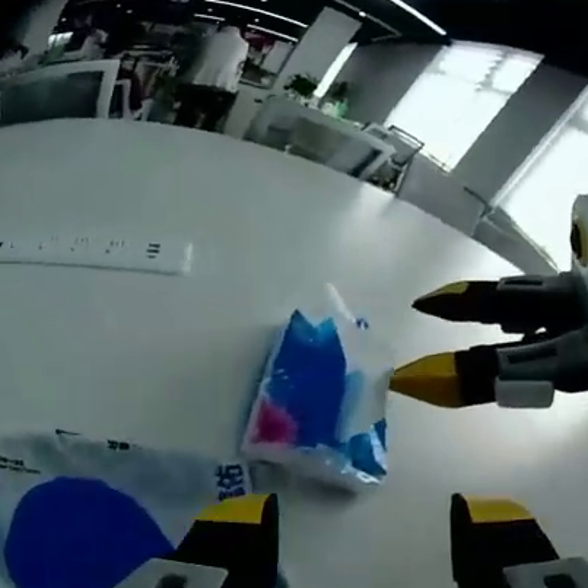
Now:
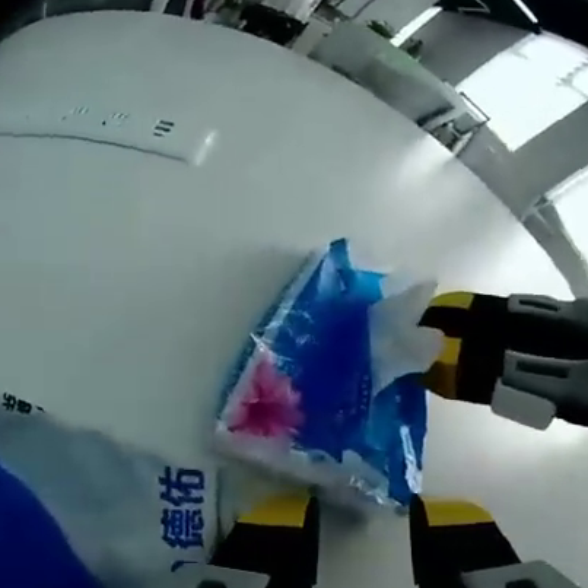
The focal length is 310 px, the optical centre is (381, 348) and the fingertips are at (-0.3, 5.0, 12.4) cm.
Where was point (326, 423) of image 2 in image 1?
[316, 424]
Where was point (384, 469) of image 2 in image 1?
[359, 454]
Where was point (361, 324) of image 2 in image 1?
[333, 358]
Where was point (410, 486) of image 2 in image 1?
[378, 462]
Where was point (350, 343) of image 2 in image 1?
[327, 371]
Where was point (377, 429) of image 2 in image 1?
[357, 426]
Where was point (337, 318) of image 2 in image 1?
[314, 360]
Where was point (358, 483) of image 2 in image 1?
[344, 467]
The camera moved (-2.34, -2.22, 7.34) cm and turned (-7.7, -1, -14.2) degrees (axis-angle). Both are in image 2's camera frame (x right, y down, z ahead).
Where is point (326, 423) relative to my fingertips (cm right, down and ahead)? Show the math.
Same point in image 1: (316, 424)
Lens distortion: small
Corrected for the turn = (316, 424) rotated by (7.7, 1, 14.2) degrees = (312, 364)
Shift in y = 364 - 423 = -59 px
Pixels from centre = 364 - 348 = 16 px
Depth = (focal length · move down - pixels from centre · move ahead) / shift = (310 · (-2.22) - 16 · 7.34) / (-59) = (-688.2 - 117.44) / (-59) = -805.64 / (-59) = 13.7 cm
Right of the camera = (x - centre x) · depth / focal length = (326 - 381) · 13.7 / 310 = -2.4 cm
Down from the camera = (y - centre y) · depth / focal length = (423 - 348) · 13.7 / 310 = 3.3 cm
Offset = (right, down, depth) - fingertips = (-2.4, 3.3, 13.7) - (-0.3, 5.0, 12.4) = (-2.1, -1.7, 1.3) cm
If I closed now, would that point be between the fingertips? maybe
